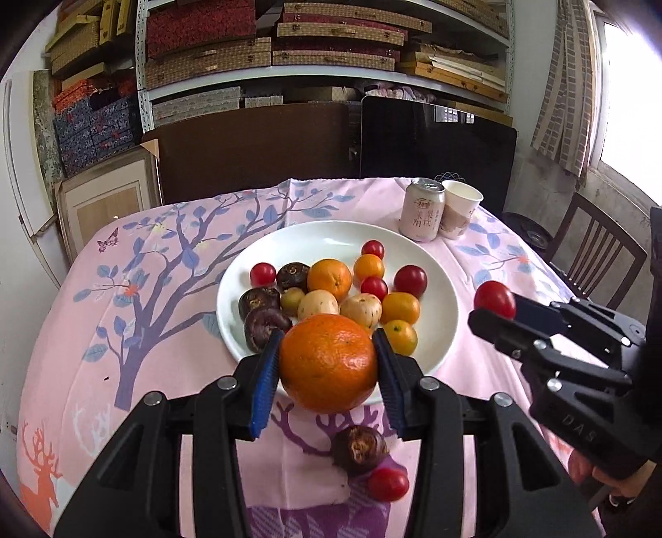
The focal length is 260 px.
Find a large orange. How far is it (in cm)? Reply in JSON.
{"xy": [328, 363], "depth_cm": 9.0}
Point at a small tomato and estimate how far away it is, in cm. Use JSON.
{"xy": [388, 483], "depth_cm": 12.7}
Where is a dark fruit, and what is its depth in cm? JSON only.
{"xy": [359, 449], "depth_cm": 15.0}
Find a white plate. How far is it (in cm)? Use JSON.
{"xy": [331, 238], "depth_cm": 35.0}
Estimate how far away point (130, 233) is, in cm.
38.0
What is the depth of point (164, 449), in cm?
5.0
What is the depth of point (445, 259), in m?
0.350
